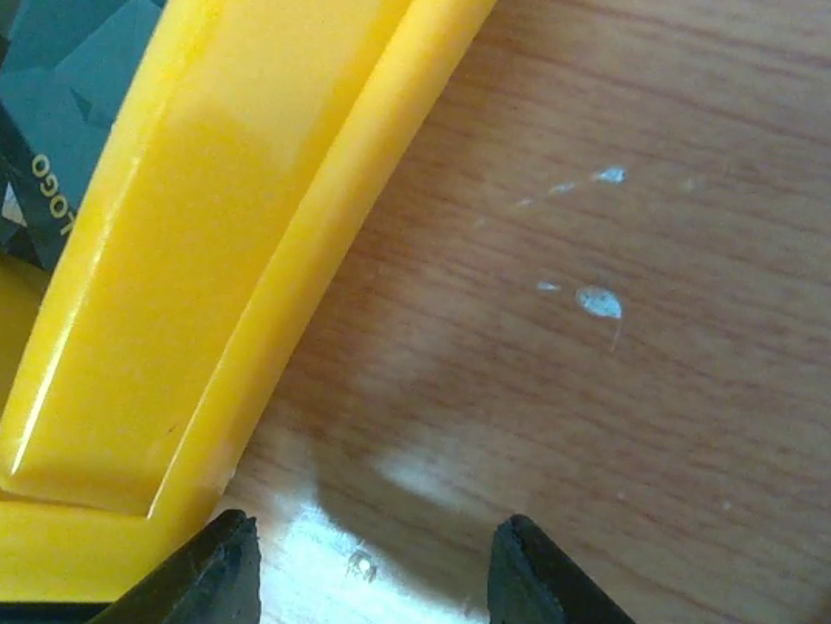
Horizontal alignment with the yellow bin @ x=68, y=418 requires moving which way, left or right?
left
